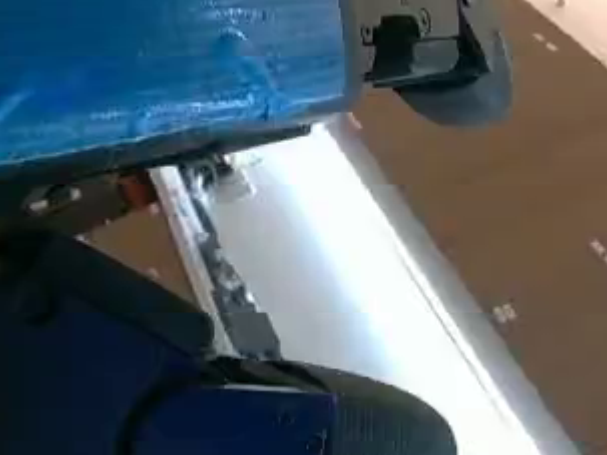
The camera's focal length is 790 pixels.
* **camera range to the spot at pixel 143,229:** 277.2 cm
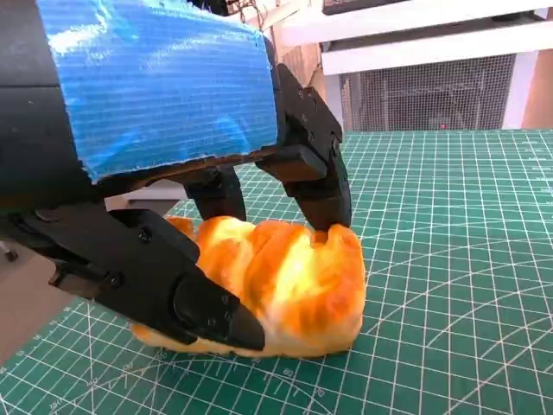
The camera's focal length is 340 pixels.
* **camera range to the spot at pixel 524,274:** 16.2 cm
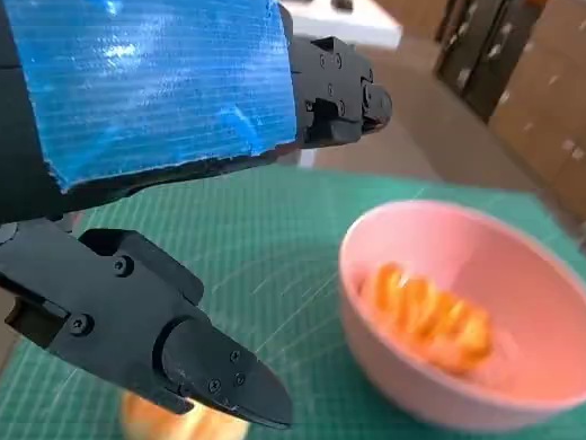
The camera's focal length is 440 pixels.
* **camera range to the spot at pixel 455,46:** 302.7 cm
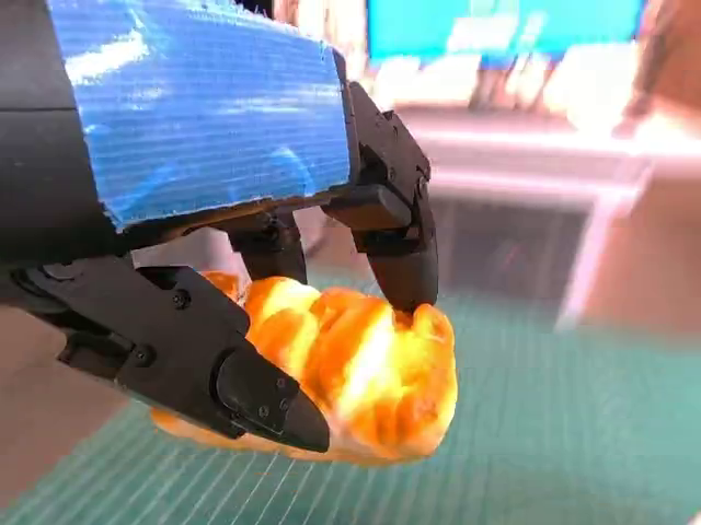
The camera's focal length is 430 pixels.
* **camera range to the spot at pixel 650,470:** 20.7 cm
